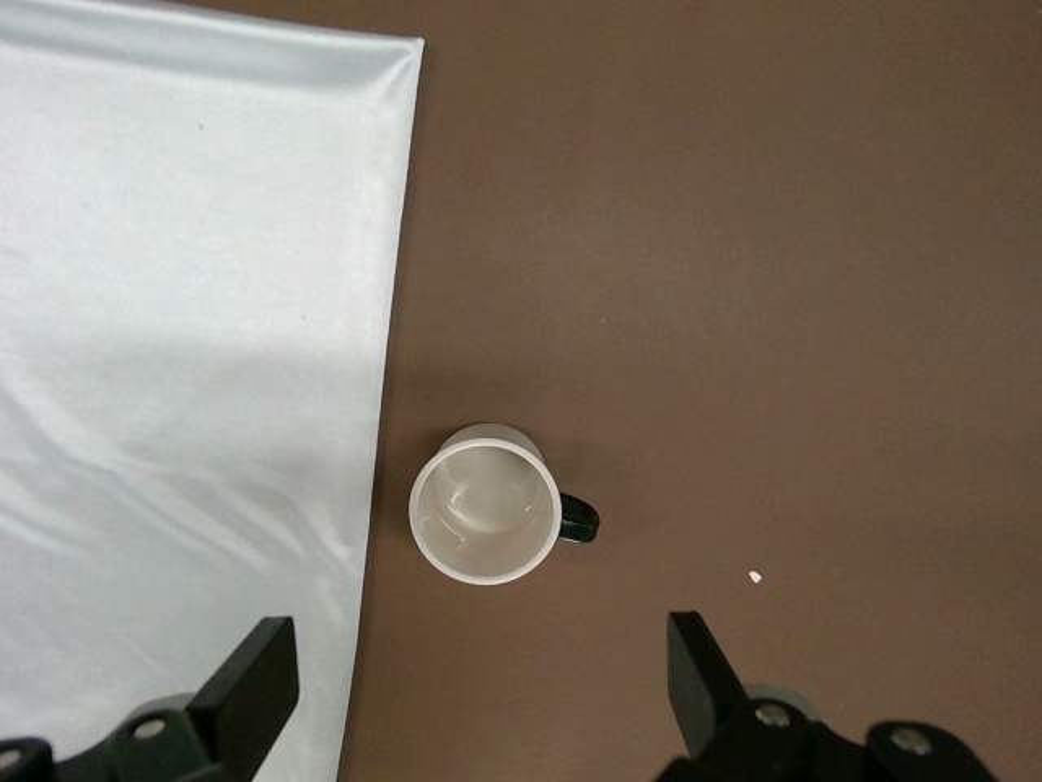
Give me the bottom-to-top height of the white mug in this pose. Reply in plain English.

Its top is 8.8 centimeters up.

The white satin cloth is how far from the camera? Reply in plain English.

Looks like 45.1 centimeters.

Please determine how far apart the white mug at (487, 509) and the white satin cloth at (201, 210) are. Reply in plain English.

30.2 centimeters or so.

